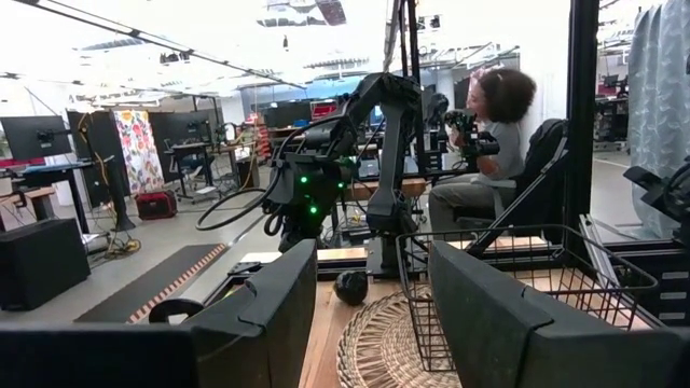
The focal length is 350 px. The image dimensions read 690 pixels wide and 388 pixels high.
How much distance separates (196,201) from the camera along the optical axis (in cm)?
536.8

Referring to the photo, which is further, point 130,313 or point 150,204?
point 150,204

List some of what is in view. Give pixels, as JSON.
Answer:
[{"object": "person", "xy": [509, 142]}]

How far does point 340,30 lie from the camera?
4.973 m

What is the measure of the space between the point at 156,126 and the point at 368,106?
5.739 meters

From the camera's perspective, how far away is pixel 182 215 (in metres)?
4.932

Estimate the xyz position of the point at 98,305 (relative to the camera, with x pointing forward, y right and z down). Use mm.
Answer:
(2556, -1841, 806)

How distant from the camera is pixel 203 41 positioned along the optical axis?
5126 millimetres

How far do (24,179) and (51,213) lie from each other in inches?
15.02

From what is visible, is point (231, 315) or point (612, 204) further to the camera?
point (612, 204)

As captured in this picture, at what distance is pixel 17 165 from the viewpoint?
3.378 meters

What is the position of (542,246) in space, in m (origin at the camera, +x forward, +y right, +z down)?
(0.731, 0.413, 0.104)

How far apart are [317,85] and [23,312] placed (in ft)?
13.941

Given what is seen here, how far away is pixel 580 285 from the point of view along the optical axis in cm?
60.7

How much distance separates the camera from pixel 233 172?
18.787 feet

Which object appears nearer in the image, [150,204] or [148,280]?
[148,280]

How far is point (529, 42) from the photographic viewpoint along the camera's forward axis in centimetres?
459.0
